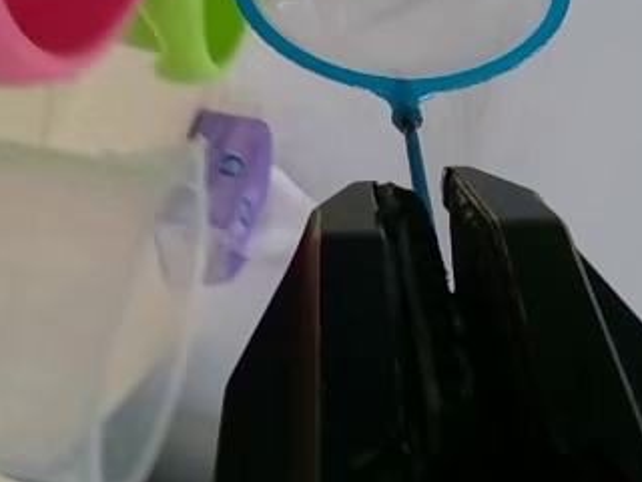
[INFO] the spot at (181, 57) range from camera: 26 centimeters
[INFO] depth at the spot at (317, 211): 8 centimeters
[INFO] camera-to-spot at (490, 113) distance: 74 centimeters
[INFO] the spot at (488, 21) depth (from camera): 17 centimeters
